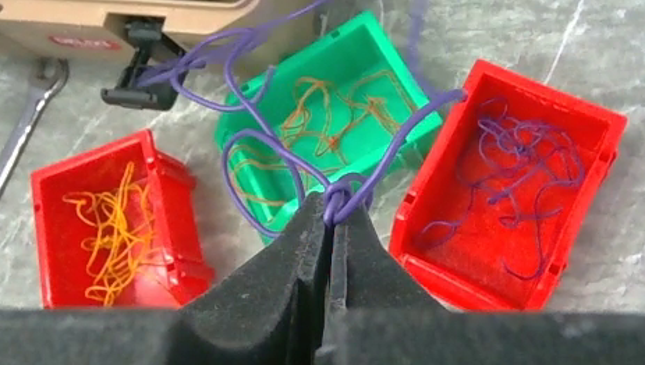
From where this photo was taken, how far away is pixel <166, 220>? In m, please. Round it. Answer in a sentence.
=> The camera sees pixel <166, 220> at a depth of 0.50 meters.
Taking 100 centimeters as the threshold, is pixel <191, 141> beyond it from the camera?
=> no
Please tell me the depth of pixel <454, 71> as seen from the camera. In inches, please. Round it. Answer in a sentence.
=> Relative to the camera, pixel <454, 71> sits at a depth of 22 inches.
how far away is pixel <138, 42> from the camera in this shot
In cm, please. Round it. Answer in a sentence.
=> Measured from the camera, pixel <138, 42> is 47 centimeters away.
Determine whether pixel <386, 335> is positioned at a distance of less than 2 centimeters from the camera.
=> no
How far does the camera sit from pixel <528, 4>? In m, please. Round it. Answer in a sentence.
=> Seen from the camera, pixel <528, 4> lies at a depth of 0.54 meters.
